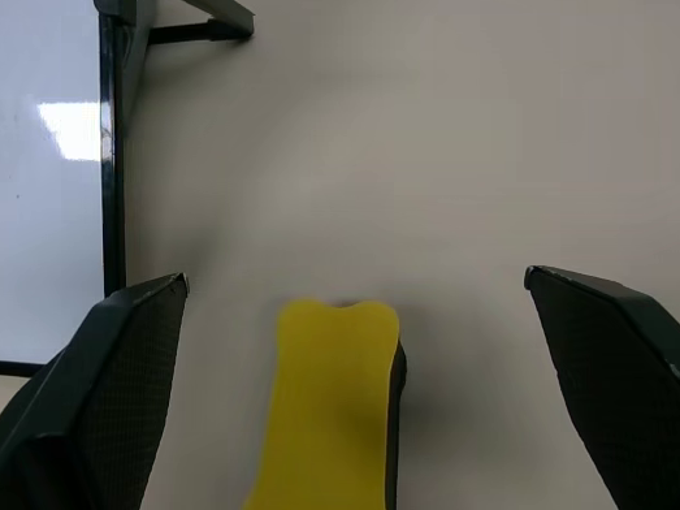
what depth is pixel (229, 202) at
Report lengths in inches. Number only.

6.9

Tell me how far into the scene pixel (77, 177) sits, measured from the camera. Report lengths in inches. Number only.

5.8

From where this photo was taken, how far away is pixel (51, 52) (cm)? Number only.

14.4

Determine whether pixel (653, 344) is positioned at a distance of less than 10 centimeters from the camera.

Yes

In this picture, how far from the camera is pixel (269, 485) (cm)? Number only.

12.6

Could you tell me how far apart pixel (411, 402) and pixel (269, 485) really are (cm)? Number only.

4.5

